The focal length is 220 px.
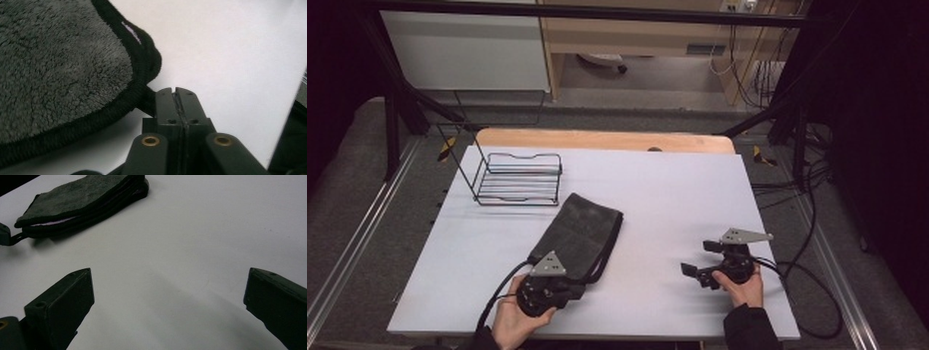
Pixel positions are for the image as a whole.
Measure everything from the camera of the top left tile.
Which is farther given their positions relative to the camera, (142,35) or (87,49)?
(142,35)

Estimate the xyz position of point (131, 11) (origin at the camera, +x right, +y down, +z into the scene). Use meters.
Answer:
(-0.018, -0.063, 0.182)

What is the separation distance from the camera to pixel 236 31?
20.3cm

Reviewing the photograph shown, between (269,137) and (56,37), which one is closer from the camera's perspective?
(56,37)

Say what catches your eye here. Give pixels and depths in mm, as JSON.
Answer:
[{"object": "towel", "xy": [30, 49], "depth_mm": 122}]

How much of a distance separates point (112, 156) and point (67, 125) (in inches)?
1.46

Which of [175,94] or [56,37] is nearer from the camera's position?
[175,94]

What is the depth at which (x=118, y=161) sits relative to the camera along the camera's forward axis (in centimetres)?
12.2

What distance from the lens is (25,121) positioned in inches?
3.79

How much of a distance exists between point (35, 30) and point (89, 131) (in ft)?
0.25

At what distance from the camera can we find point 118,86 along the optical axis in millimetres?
113

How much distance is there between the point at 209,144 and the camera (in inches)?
2.67

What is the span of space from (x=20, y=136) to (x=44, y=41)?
6.1cm

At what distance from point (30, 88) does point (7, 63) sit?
22 millimetres

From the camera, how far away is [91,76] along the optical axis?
0.383 feet

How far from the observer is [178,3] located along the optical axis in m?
0.20

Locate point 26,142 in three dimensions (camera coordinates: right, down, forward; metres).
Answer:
(-0.055, 0.024, 0.092)

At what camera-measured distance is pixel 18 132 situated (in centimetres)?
9.4
